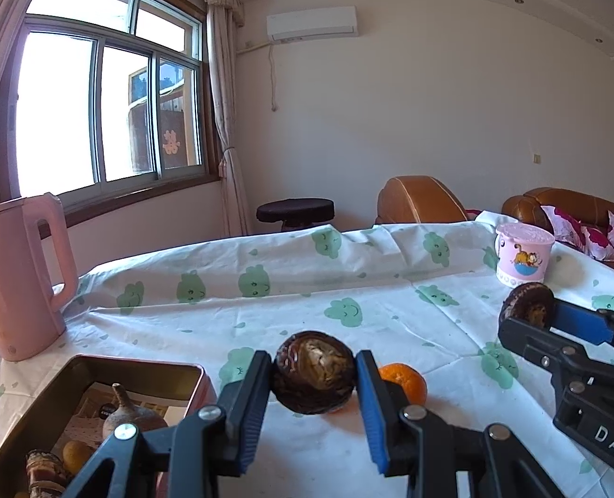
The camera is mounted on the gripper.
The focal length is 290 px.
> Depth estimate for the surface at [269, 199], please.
The depth of the surface at [269, 199] is 2.56 m.
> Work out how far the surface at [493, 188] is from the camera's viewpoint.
From the viewpoint of this photo, the surface at [493, 188] is 2.20 m away.
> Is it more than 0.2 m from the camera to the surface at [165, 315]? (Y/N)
Y
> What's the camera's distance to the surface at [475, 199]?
The camera sees the surface at [475, 199] at a depth of 2.27 m.
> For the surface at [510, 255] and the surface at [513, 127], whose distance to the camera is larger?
In terms of distance to the camera, between the surface at [510, 255] and the surface at [513, 127] the larger belongs to the surface at [513, 127].
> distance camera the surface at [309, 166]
The surface at [309, 166] appears at a camera distance of 2.44 m.
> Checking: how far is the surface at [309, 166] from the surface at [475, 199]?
The vector from the surface at [309, 166] to the surface at [475, 199] has a length of 1.52 m.
